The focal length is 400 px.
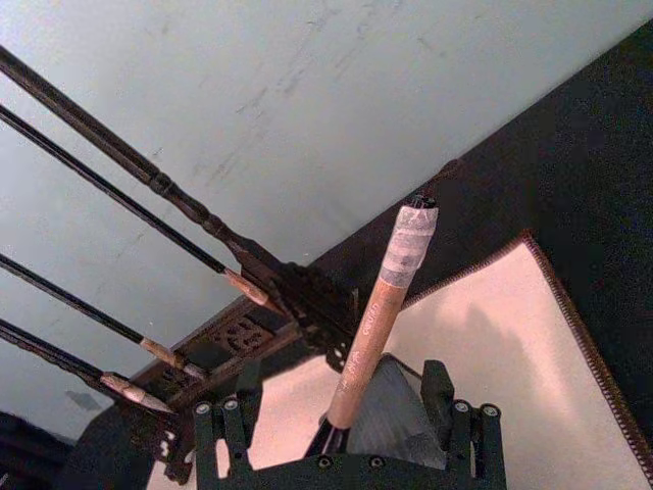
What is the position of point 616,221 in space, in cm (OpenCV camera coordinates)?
(17.3, -1.4, 23.5)

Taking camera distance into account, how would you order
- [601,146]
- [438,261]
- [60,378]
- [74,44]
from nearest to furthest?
[601,146]
[438,261]
[74,44]
[60,378]

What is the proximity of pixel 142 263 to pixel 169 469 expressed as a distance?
10.14 inches

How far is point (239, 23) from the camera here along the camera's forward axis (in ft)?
1.128

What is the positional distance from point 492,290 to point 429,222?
0.146 meters

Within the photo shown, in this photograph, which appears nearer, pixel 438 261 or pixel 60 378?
pixel 438 261

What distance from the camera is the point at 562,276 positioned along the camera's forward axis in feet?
0.791

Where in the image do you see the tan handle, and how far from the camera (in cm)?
(372, 327), 16.8 cm

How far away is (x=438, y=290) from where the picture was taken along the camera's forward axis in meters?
0.306

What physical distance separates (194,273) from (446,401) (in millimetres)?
454

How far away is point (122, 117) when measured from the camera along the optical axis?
15.97 inches

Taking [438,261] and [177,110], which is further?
[177,110]

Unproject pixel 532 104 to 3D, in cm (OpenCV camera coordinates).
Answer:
(19.2, -13.0, 36.8)

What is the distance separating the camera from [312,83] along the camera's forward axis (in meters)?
0.371

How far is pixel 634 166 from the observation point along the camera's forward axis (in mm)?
248

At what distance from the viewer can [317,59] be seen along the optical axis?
14.10 inches

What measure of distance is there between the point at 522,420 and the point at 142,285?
0.508 metres

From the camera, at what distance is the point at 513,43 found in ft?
1.111
